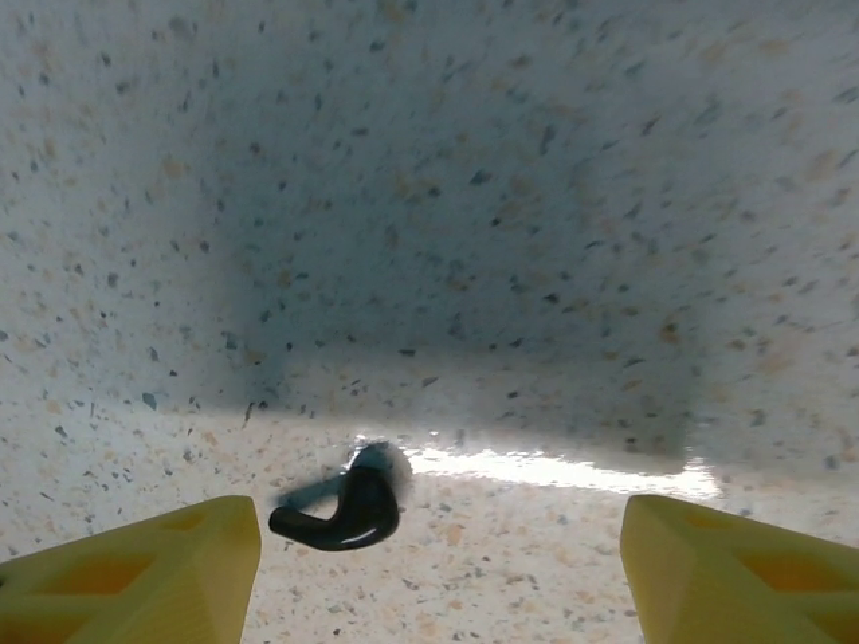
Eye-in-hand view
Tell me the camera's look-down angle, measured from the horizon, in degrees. 72
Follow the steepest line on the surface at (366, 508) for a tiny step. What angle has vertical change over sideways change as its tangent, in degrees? 37
